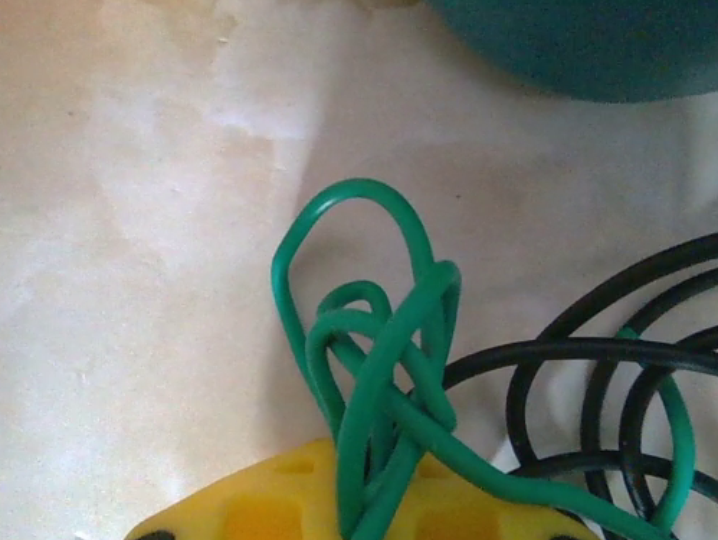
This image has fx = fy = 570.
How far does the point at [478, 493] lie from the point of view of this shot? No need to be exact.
Approximately 0.07 m

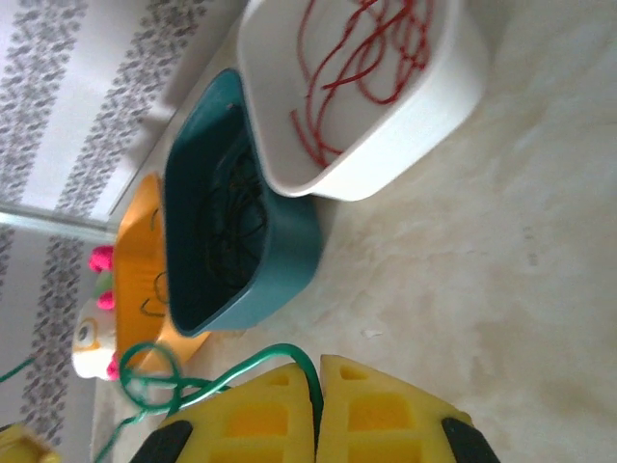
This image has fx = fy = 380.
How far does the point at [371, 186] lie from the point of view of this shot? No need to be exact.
Approximately 0.26 m

